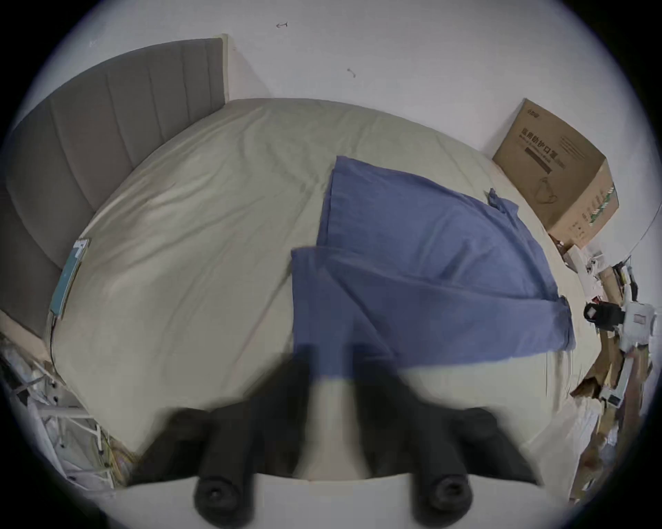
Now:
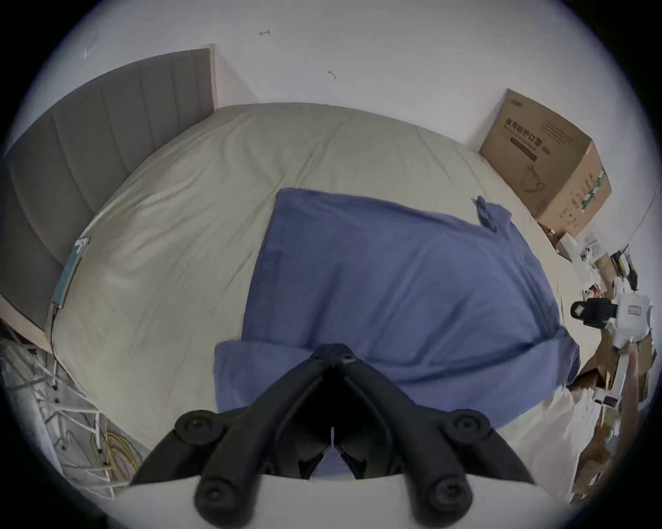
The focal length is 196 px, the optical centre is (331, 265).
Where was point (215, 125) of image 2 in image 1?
[229, 119]
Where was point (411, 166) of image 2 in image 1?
[439, 175]
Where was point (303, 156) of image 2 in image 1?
[333, 158]
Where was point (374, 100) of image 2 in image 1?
[393, 101]
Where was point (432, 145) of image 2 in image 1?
[452, 152]
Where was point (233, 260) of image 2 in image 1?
[272, 279]
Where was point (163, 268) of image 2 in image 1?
[183, 284]
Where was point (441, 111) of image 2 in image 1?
[459, 116]
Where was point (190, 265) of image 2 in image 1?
[218, 282]
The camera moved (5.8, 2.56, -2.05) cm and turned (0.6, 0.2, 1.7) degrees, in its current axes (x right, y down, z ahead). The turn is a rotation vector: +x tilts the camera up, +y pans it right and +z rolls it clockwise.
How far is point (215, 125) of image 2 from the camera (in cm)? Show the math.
Match in image 1: (229, 119)
Lens distortion: too large to triangulate
Depth by eye ≈ 50.7 cm
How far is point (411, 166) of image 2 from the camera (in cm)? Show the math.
Match in image 1: (439, 175)
Lens distortion: too large to triangulate
Depth by eye ≈ 44.5 cm
